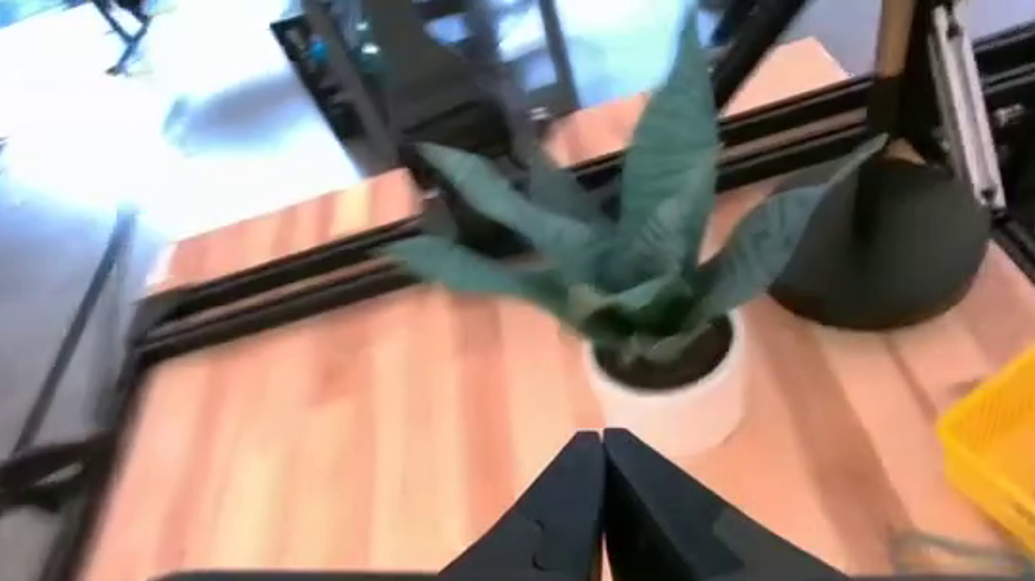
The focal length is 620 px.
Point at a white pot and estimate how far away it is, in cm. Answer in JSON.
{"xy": [683, 419], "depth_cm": 37.0}
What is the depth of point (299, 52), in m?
2.286
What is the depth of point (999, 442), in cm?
35.2
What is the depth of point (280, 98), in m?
2.939
